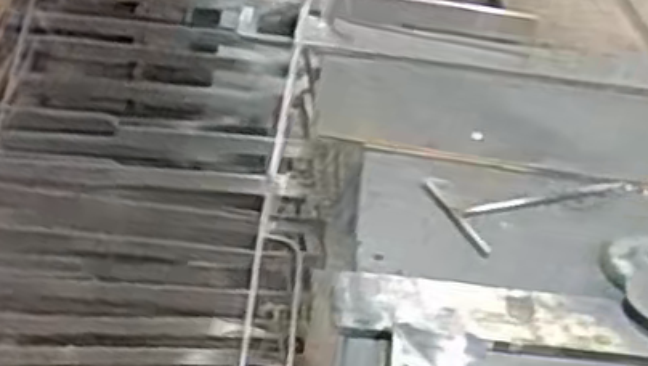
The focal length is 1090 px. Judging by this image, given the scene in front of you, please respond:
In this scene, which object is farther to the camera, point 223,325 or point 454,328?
point 223,325

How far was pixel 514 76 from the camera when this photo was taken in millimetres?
1087

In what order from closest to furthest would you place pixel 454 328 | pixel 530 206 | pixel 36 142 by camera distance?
1. pixel 454 328
2. pixel 530 206
3. pixel 36 142

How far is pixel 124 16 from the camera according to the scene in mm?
2276

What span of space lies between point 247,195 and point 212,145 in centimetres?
12.2

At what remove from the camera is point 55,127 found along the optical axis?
1.778 m

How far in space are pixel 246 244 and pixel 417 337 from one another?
1.109 metres

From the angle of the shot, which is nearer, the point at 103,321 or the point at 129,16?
the point at 103,321

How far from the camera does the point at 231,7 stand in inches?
89.75

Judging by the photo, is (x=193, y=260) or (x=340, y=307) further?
(x=193, y=260)

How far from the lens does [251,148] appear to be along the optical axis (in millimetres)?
1836

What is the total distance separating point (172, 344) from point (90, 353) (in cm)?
14.7

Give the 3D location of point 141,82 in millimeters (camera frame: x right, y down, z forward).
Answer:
(-396, -218, 2355)

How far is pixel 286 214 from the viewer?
6.094ft

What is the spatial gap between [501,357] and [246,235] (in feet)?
3.599

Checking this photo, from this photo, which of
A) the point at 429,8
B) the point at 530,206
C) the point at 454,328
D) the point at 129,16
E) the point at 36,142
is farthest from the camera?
the point at 129,16

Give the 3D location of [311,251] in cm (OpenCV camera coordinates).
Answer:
(-2.1, 11.8, 189.5)

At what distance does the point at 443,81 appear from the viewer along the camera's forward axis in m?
1.077

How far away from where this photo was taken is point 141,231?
72.41 inches

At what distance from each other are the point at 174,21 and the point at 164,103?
19.9 cm

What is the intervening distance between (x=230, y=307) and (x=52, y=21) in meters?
0.773

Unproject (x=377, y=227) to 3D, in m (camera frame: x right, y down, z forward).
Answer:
(0.042, 0.035, 0.861)

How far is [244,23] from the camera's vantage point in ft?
3.554
